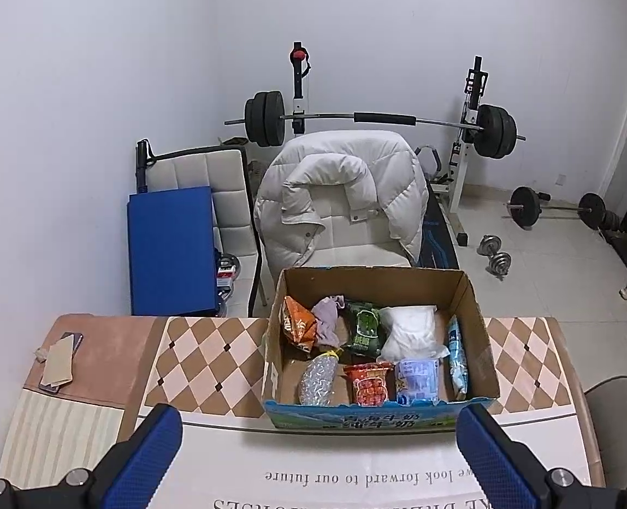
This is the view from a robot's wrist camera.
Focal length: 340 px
[request] quick q: the puffy white pouch farther from cam than the point at (243, 262)? True or false?
[reply] False.
[request] Please tell me whether the point at (104, 283) or the point at (454, 189) is farther from the camera. Answer in a sentence.
[reply] I think the point at (454, 189).
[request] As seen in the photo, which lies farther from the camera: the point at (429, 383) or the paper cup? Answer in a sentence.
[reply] I can't find the paper cup in this picture.
